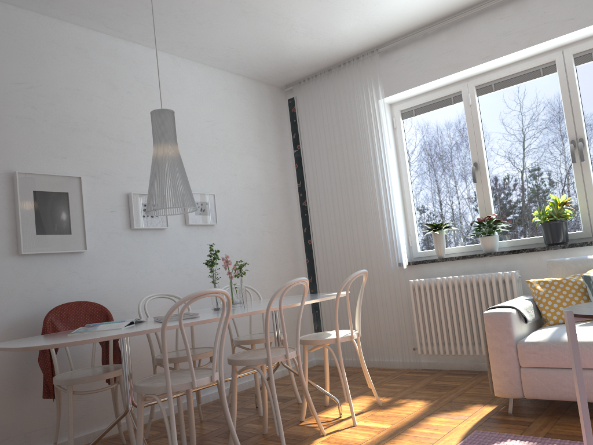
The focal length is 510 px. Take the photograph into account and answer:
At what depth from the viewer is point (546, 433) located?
8.54 ft

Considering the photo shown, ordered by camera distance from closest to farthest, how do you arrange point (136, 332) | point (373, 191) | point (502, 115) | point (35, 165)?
point (136, 332), point (35, 165), point (502, 115), point (373, 191)

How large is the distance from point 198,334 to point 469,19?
3.38 meters

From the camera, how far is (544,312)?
3150 mm

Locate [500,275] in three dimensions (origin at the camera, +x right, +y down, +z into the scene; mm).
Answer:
(1526, 329, 3840)

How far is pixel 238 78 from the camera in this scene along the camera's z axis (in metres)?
4.95

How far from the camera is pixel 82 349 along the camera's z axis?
3.43m

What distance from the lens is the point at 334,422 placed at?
10.5 feet

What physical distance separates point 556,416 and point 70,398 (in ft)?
8.74

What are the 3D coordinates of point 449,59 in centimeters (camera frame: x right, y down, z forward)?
(128, -144, 431)

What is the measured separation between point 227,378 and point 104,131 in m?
2.02

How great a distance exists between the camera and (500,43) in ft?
13.2

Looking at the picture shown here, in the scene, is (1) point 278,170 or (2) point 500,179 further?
(1) point 278,170

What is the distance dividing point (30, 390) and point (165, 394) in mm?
1157

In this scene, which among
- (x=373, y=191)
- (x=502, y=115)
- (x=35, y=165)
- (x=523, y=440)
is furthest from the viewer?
(x=373, y=191)

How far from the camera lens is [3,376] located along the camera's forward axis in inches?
120

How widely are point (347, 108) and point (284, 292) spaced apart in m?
2.66

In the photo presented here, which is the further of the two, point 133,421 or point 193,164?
point 193,164

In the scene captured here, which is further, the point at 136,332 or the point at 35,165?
the point at 35,165

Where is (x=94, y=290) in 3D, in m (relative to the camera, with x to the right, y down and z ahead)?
(-1.40, 0.40, 3.55)

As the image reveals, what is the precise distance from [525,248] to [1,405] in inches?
145

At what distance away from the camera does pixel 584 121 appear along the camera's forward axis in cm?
388

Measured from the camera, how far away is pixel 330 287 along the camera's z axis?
16.4 feet
